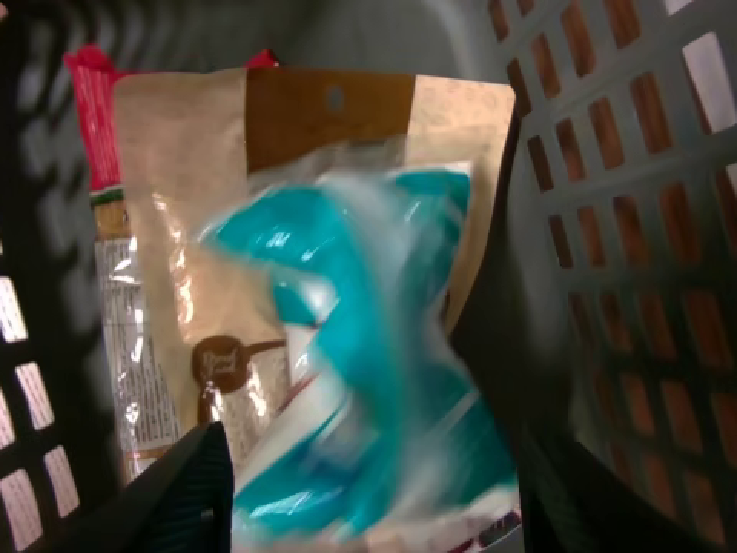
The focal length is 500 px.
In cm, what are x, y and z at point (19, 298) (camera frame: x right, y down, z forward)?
(-14.3, 0.9, 21.0)

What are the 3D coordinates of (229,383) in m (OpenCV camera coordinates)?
(-0.051, 0.040, 0.188)

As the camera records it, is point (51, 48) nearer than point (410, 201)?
No

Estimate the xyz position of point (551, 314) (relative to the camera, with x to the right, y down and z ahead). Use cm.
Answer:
(9.0, 1.8, 23.9)

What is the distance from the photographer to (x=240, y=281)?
18.9cm

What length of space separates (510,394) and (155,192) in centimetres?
19.0

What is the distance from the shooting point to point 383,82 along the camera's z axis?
0.205 metres

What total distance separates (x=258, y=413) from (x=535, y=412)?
14.3 cm

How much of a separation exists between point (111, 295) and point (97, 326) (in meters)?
0.045

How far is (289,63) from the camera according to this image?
0.813ft

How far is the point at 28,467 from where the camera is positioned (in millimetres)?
196

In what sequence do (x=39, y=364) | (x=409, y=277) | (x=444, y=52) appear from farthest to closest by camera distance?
(x=444, y=52) > (x=39, y=364) > (x=409, y=277)

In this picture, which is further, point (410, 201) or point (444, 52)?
point (444, 52)

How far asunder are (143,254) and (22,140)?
3.77 inches

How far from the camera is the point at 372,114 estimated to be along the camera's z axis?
20.5cm

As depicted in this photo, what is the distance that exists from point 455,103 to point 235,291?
11.9cm

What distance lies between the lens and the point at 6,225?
0.213 m

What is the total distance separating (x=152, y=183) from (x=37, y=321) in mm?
83

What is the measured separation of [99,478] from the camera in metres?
0.228

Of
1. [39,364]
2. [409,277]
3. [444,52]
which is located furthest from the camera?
[444,52]

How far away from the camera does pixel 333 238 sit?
17.0cm

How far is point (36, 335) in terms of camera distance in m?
0.213

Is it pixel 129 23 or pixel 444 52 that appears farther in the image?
pixel 444 52
